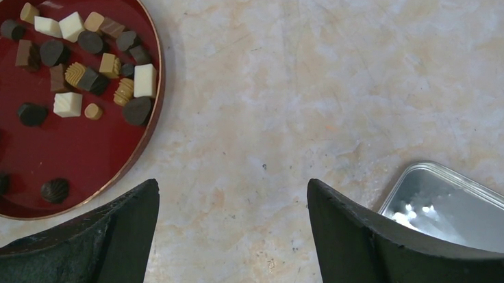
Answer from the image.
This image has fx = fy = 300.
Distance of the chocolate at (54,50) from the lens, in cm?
The depth is 35.2 cm.
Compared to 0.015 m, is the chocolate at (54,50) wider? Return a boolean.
True
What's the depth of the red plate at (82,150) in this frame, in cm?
Roughly 34.1 cm.
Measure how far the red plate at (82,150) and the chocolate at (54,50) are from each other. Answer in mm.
126 mm
